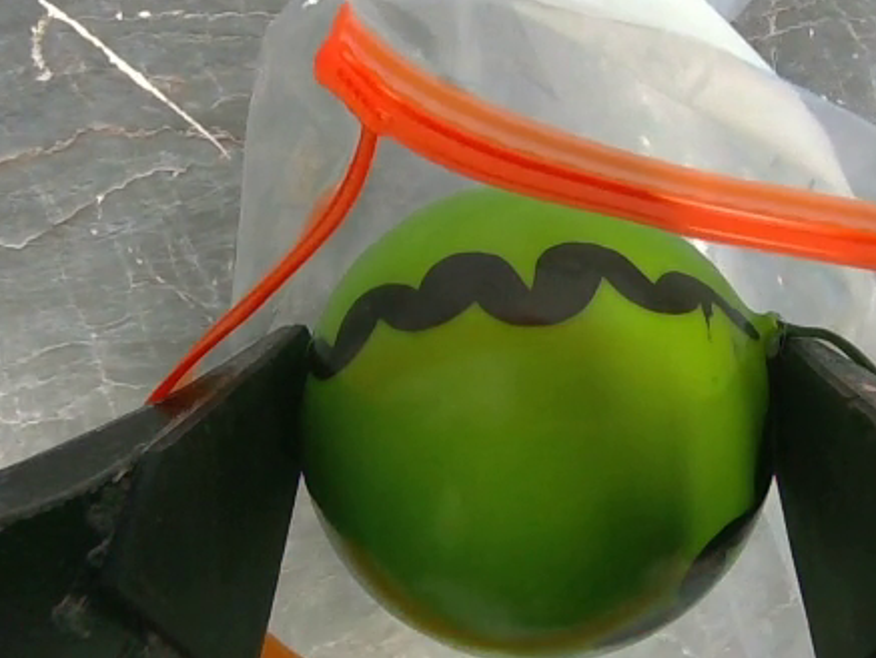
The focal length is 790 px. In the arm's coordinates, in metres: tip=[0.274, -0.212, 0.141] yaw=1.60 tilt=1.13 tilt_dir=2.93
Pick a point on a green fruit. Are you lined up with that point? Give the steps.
Green fruit: at (540, 384)
Going straight down, the gripper lands at: (537, 344)
Offset right in the picture ~ -0.019 m
Offset up in the picture ~ -0.007 m
Picture right, in the arm's axes = (cos(yaw), sin(yaw)) = (cos(1.60), sin(1.60)) = (-0.029, 1.000)
Picture up, in the arm's axes = (-sin(yaw), cos(yaw)) = (-1.000, -0.029)
Move = offset right * picture right + offset up * picture up = -0.019 * (-0.029, 1.000) + (-0.007) * (-1.000, -0.029) = (0.008, -0.019) m
New position = tip + move = (0.274, -0.212) + (0.008, -0.019) = (0.282, -0.231) m
Length of the move = sqrt(0.008**2 + (-0.019)**2) = 0.021 m
Lined up (within 0.02 m)? 0.021 >= 0.02, so no
